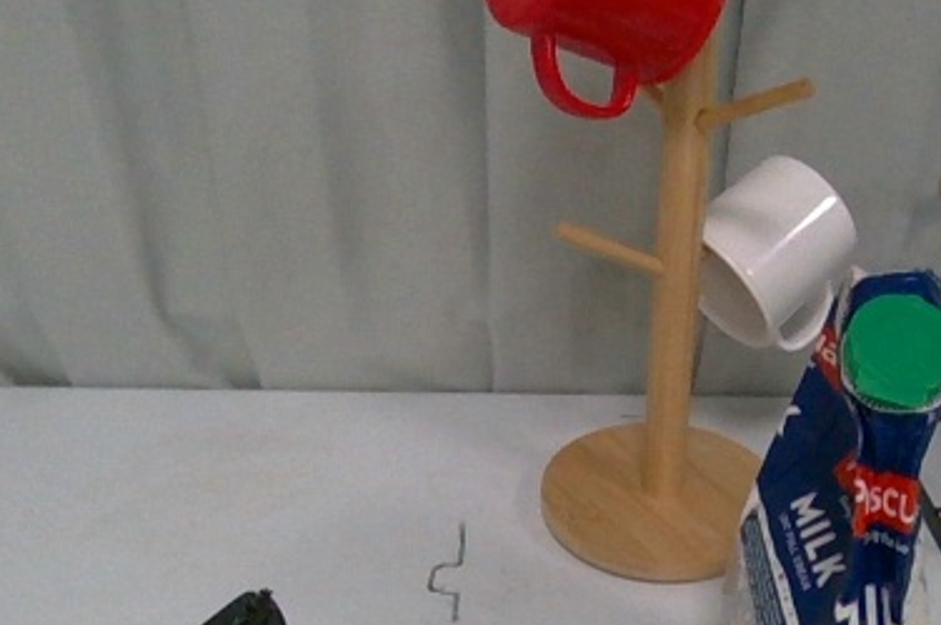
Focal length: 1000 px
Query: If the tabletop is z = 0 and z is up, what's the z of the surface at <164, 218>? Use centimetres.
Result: 12.1 cm.
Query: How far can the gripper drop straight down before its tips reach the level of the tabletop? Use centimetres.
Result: 26.1 cm.
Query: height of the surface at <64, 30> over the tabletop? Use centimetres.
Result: 22.5 cm.
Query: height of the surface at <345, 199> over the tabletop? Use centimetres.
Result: 13.8 cm.
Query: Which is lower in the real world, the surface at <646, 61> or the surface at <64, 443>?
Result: The surface at <64, 443>.
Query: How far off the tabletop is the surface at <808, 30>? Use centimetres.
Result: 23.0 cm.
